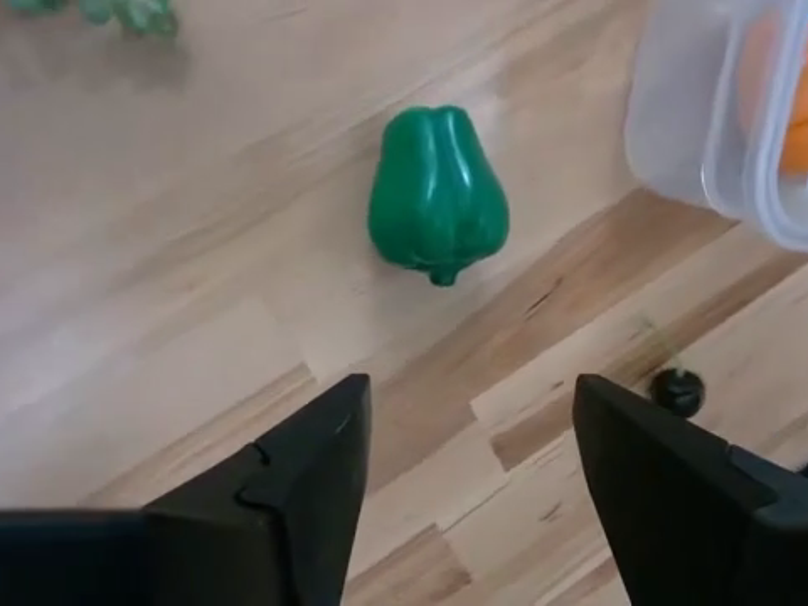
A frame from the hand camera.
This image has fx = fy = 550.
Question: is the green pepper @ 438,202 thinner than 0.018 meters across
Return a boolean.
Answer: False

